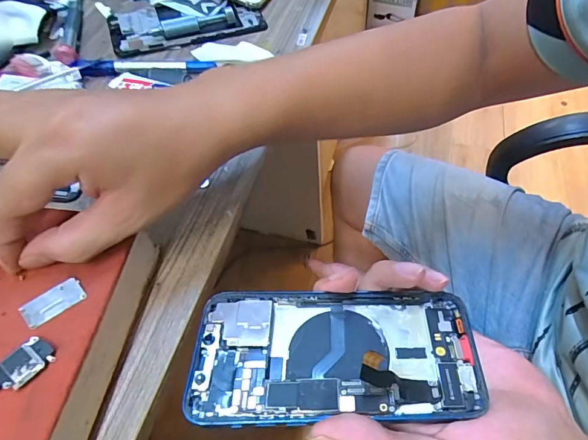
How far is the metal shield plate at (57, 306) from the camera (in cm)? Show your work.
Edges: (24, 320), (82, 285)
Real span: about 3.8 cm
Span in the image = sqrt((82 - 24)^2 + (320 - 285)^2) = 68 px
Focal length: about 390 px
Distance from the camera = focal length * real span / span in the image = 390 * 3.8 / 68 = 21.8 cm
